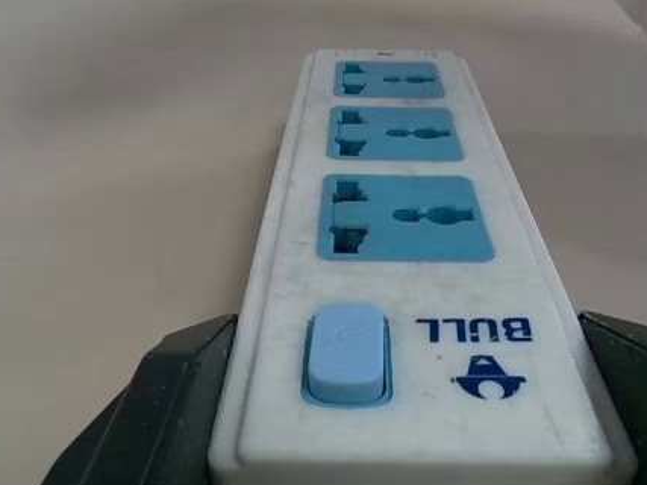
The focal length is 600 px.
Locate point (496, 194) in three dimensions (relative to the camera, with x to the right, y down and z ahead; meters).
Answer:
(0.038, -0.010, 0.132)

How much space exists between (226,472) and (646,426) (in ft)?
0.18

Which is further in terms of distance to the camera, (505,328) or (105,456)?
(505,328)

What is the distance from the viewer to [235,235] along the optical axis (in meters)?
0.17

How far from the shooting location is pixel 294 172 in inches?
5.71

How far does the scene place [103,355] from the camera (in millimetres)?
133

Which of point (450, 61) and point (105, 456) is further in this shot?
point (450, 61)

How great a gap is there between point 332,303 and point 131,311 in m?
0.07

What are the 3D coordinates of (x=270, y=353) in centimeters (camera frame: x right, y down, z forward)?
(-0.8, 1.7, 9.1)

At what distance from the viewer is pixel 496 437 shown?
76 millimetres

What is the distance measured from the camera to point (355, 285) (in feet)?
0.34

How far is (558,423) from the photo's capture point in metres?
0.08

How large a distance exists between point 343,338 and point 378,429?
0.01 m

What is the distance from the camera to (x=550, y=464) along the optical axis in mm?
73

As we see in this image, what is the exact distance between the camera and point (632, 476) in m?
0.07

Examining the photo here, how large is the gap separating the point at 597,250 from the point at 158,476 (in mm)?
146

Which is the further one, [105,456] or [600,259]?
[600,259]

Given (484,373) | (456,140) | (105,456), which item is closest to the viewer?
(105,456)

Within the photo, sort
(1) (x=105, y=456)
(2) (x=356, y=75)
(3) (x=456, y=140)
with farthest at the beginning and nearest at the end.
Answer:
1. (2) (x=356, y=75)
2. (3) (x=456, y=140)
3. (1) (x=105, y=456)

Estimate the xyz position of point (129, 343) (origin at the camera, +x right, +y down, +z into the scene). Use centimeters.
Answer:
(-4.4, 2.3, 13.7)

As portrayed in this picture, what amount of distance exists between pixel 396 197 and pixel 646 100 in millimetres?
196

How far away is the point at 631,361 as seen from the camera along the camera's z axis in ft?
0.26

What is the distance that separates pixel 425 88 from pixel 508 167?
0.180 feet
